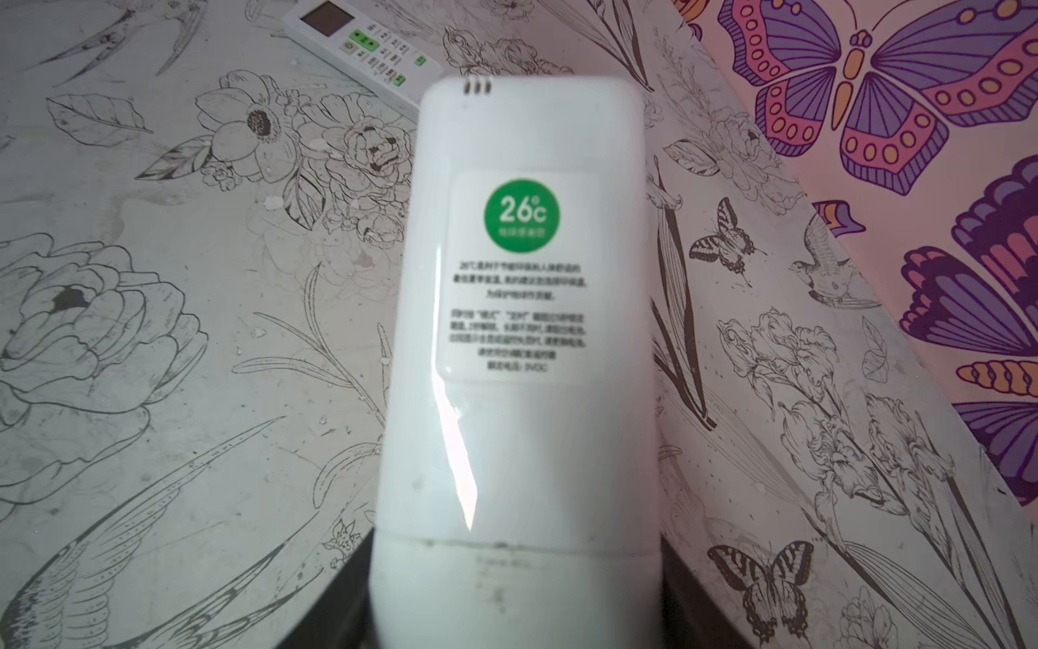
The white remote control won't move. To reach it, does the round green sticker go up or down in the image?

up

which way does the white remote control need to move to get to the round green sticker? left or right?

right

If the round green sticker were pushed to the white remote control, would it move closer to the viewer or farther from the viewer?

farther

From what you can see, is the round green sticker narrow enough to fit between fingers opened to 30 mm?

Yes.

